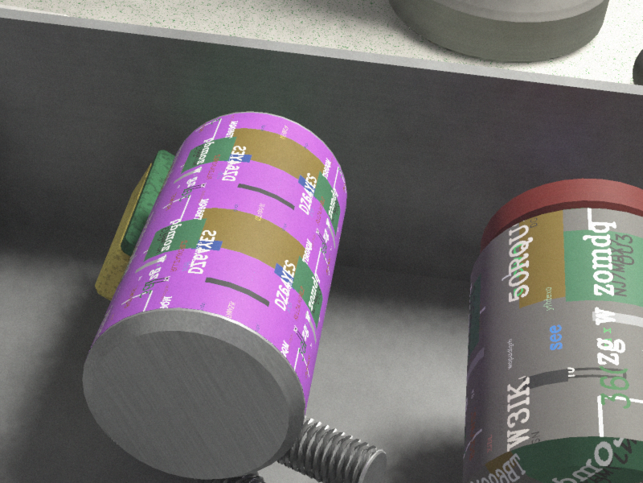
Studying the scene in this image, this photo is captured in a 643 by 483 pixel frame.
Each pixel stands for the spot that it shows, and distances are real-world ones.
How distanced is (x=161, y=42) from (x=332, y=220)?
0.132 meters

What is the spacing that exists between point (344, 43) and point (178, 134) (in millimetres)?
215

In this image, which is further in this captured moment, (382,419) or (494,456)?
(382,419)

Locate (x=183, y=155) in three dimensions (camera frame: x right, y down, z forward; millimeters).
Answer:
(-48, -30, 404)

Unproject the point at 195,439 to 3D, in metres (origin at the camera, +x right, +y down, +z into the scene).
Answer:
(-0.037, 0.059, 0.342)

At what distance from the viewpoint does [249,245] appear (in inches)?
13.71

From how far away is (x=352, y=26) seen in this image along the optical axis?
2.338 feet

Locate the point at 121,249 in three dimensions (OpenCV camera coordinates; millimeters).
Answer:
(-72, 3, 418)

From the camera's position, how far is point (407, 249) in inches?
21.35

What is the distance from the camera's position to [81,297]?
52.8cm

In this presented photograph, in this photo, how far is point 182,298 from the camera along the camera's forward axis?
32.4 cm

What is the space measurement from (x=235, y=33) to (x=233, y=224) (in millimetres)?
366

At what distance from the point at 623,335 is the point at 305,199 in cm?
11.0

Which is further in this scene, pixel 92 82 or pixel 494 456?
pixel 92 82

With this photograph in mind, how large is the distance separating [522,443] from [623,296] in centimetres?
6.2

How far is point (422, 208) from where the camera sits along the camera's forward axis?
525 mm

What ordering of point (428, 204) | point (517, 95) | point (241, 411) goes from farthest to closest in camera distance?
point (428, 204)
point (517, 95)
point (241, 411)

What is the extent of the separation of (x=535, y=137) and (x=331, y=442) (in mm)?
166

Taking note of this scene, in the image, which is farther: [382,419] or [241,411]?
[382,419]

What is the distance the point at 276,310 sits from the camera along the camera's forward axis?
0.335 metres

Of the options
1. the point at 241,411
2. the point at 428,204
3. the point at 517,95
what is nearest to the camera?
the point at 241,411

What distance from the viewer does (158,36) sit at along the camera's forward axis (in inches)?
18.81

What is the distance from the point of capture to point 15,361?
49.8 cm
